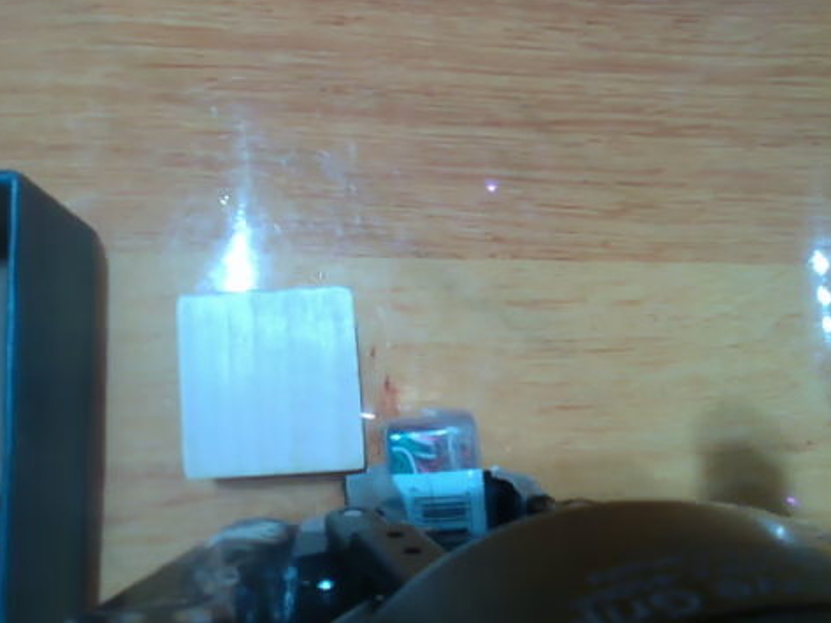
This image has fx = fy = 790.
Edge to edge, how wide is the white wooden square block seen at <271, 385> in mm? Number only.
47

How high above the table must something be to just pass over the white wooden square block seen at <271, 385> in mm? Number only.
50

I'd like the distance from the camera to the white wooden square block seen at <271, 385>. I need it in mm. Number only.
213

